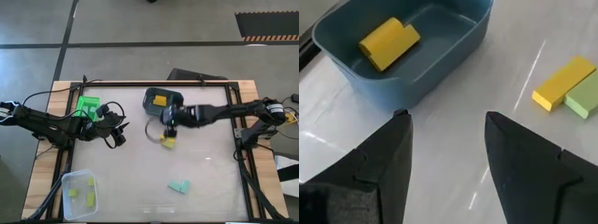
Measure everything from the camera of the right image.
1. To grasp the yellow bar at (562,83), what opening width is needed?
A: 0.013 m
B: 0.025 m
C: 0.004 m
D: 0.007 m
B
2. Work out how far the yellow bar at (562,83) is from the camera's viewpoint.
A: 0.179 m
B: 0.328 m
B
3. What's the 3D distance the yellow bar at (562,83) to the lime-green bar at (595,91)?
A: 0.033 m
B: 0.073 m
A
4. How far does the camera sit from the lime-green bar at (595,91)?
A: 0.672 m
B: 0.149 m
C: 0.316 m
C
